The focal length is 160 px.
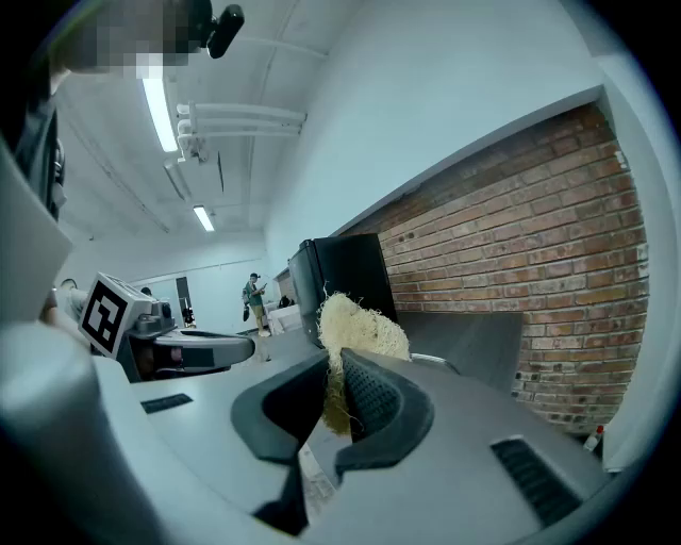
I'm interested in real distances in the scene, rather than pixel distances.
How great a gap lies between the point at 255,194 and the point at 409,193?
3103 mm

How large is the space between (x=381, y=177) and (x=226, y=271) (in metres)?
4.15

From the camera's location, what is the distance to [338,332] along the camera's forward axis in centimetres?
10.8

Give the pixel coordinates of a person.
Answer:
(252, 294)

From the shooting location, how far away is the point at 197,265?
3.20 meters

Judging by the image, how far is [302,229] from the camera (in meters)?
1.78

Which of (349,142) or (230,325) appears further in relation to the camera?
(230,325)

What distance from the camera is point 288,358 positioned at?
0.67 m

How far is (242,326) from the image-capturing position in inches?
136.33

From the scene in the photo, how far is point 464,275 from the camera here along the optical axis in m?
0.64

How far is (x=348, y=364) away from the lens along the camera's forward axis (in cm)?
9.4

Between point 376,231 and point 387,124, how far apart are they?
653 mm

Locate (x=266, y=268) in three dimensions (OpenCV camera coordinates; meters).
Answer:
(-1.932, 0.016, 4.007)

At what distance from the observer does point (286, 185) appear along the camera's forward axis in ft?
6.74

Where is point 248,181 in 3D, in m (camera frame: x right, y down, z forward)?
(-1.634, -1.549, 2.438)

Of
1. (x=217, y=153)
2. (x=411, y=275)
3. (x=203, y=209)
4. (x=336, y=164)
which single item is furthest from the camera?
(x=203, y=209)

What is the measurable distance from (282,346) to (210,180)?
288.9 centimetres

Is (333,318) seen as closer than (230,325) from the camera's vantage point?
Yes
